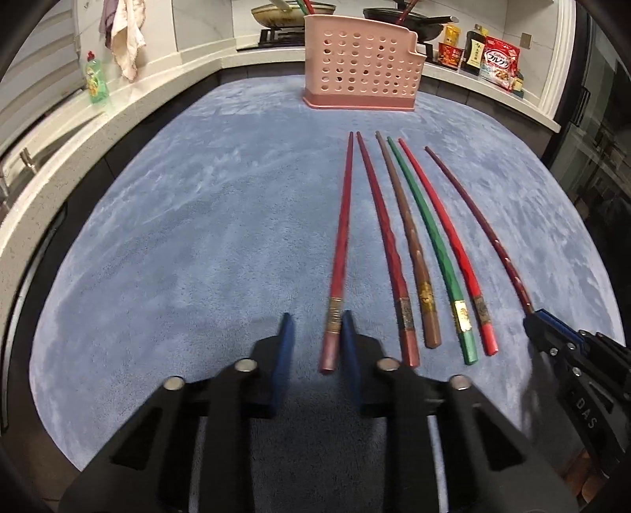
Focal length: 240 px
Identify the one closer to the camera: point (370,113) or point (331,407).
Out of point (370,113) and point (331,407), closest to the camera is point (331,407).
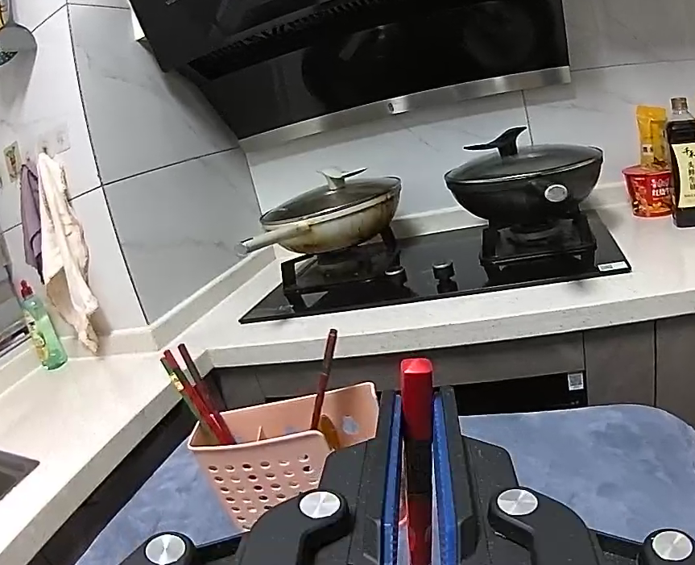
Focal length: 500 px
Identify the one closer to the camera: point (161,329) or point (254,187).
Out of point (161,329) and point (254,187), closest to the camera is point (161,329).
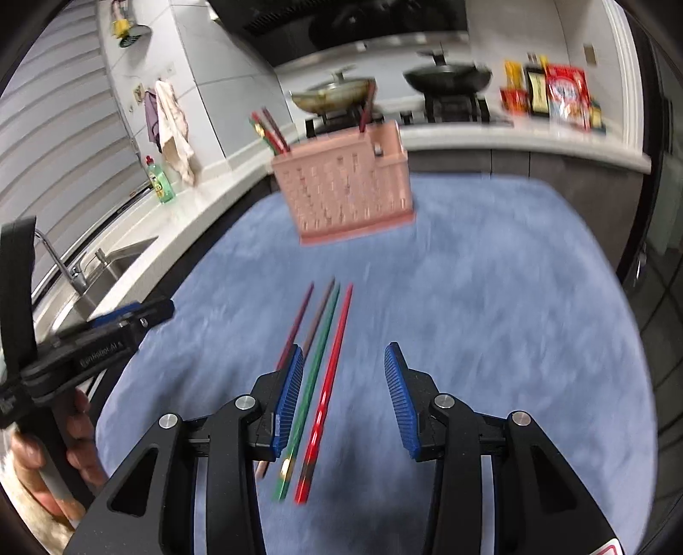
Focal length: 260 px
Identify the one closer to the camera: point (564,260) or point (422,475).
Out of point (564,260) and point (422,475), closest to the camera is point (422,475).
